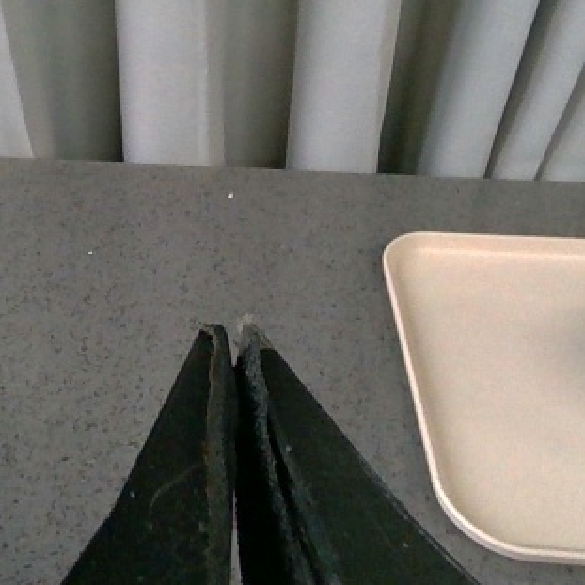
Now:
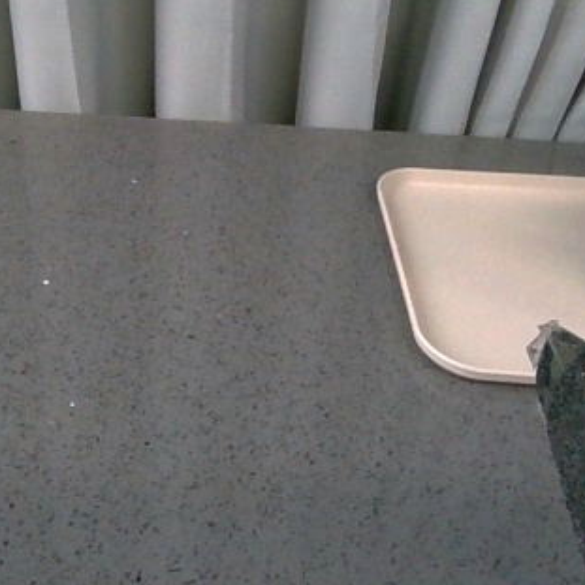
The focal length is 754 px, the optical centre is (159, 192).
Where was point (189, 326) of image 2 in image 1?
hidden
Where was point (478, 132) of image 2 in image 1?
[502, 173]
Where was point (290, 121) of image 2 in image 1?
[279, 162]
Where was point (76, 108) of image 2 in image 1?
[27, 152]
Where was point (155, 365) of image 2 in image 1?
hidden
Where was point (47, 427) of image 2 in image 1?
out of view
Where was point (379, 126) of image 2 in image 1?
[384, 168]
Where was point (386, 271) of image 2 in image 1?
[397, 381]
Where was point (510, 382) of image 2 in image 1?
[557, 564]
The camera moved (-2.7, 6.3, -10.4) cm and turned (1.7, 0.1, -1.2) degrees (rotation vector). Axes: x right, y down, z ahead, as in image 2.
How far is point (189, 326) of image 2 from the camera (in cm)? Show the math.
Match in image 1: hidden, so can't triangulate
Depth by eye ≈ 45.6 cm
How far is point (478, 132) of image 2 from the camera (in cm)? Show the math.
Match in image 1: (502, 173)
Lens distortion: small
Without the rotation = (502, 173) rotated by (-1.7, -0.1, 1.2) degrees = (500, 203)
Disparity in y = 203 - 132 = 71 px
Pixels from centre = 203 - 192 = 11 px
Depth = (focal length · move down - pixels from centre · move ahead) / disparity = (754 · 6.3 - 11 · (-10.4)) / 71 = (4750.2 - (-114.4)) / 71 = 4864.6 / 71 = 68.5 cm
